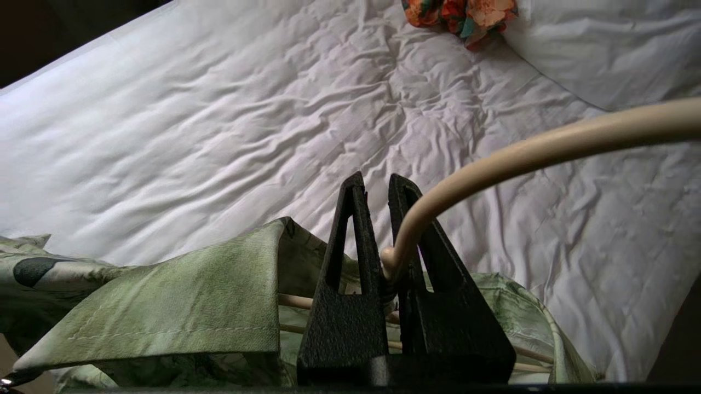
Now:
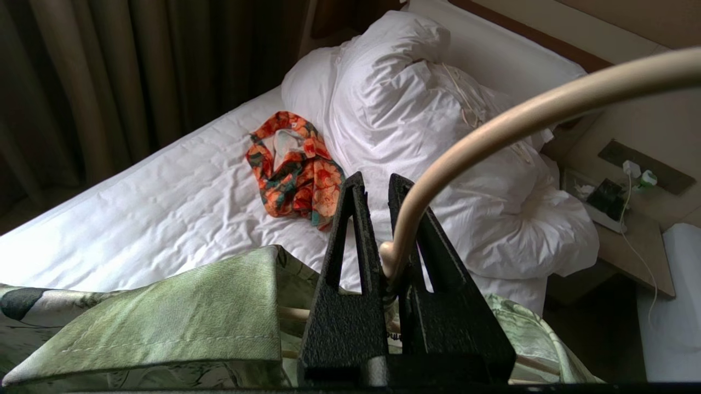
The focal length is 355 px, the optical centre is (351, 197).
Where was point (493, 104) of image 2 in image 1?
out of view
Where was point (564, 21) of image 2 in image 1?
out of view
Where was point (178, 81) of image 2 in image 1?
out of view
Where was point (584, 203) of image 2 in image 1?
out of view
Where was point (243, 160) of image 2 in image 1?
out of view
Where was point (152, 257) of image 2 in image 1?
[286, 49]
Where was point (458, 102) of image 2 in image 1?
out of view
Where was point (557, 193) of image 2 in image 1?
out of view
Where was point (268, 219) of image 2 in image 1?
[408, 28]
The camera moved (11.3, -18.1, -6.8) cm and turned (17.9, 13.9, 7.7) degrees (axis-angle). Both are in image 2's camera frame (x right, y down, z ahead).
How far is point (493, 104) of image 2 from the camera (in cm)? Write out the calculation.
In image 1: out of view, so can't triangulate
Depth by eye ≈ 112.3 cm
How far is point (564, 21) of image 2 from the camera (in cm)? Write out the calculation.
In image 1: out of view, so can't triangulate
Depth by eye ≈ 131.7 cm
